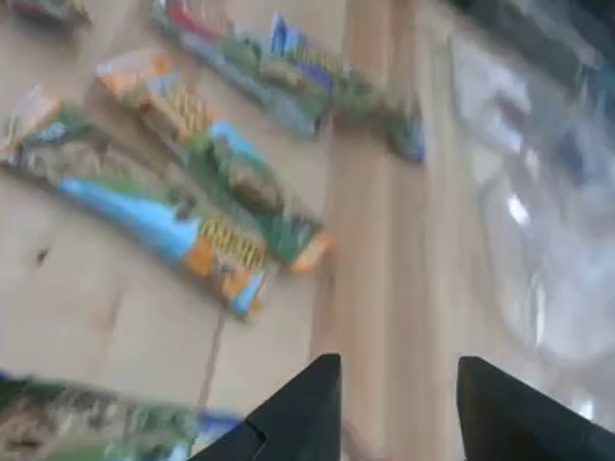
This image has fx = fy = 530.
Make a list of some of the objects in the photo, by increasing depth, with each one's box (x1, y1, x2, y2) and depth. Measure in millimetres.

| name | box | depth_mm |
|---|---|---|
| snack bar wrapper | [97, 49, 331, 272] | 263 |
| snack bar wrapper | [269, 15, 425, 162] | 358 |

